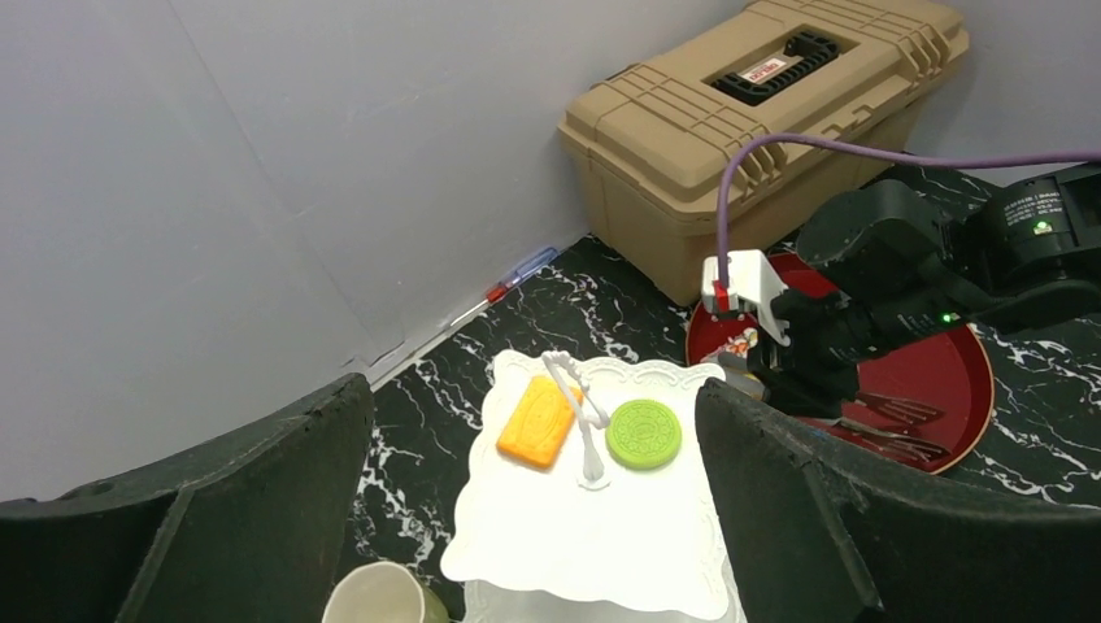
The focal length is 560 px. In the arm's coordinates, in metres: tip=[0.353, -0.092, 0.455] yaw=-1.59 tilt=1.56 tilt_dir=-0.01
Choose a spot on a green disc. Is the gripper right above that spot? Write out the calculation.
Green disc: pixel (644, 431)
Where the gripper would land: (585, 570)
Error right in the picture: about 0.039 m
Error up in the picture: about 0.076 m
Picture right, in the arm's axes = (cos(yaw), sin(yaw)) = (cos(-1.59), sin(-1.59)) = (-0.019, -1.000)
Picture up, in the arm's axes = (-sin(yaw), cos(yaw)) = (1.000, -0.019)
Move = error right * picture right + error up * picture up = 0.039 * (-0.019, -1.000) + 0.076 * (1.000, -0.019) = (0.075, -0.040) m
New position = tip + move = (0.353, -0.092) + (0.075, -0.040) = (0.428, -0.132) m
Distance to move = sqrt(0.075^2 + (-0.040)^2) = 0.085 m
Lined up (within 0.02 m)? 0.085 >= 0.02, so no
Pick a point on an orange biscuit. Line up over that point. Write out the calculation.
Orange biscuit: pixel (536, 428)
Where the gripper would land: (585, 570)
Error right in the picture: about -0.025 m
Error up in the picture: about 0.082 m
Picture right, in the arm's axes = (cos(yaw), sin(yaw)) = (cos(-1.59), sin(-1.59)) = (-0.019, -1.000)
Picture up, in the arm's axes = (-sin(yaw), cos(yaw)) = (1.000, -0.019)
Move = error right * picture right + error up * picture up = -0.025 * (-0.019, -1.000) + 0.082 * (1.000, -0.019) = (0.082, 0.023) m
New position = tip + move = (0.353, -0.092) + (0.082, 0.023) = (0.435, -0.069) m
Distance to move = sqrt(0.082^2 + 0.023^2) = 0.085 m
Lined up already (within 0.02 m)? 0.085 >= 0.02, so no
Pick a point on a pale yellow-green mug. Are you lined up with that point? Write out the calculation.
Pale yellow-green mug: pixel (379, 596)
Where the gripper would land: (585, 570)
Error right in the picture: about -0.183 m
Error up in the picture: about 0.031 m (measured parallel to the ground, though from here the point appears below the landing spot)
Picture right, in the arm's axes = (cos(yaw), sin(yaw)) = (cos(-1.59), sin(-1.59)) = (-0.019, -1.000)
Picture up, in the arm's axes = (-sin(yaw), cos(yaw)) = (1.000, -0.019)
Move = error right * picture right + error up * picture up = -0.183 * (-0.019, -1.000) + 0.031 * (1.000, -0.019) = (0.034, 0.182) m
New position = tip + move = (0.353, -0.092) + (0.034, 0.182) = (0.387, 0.090) m
Distance to move = sqrt(0.034^2 + 0.182^2) = 0.185 m
Lined up (within 0.02 m)? 0.185 >= 0.02, so no
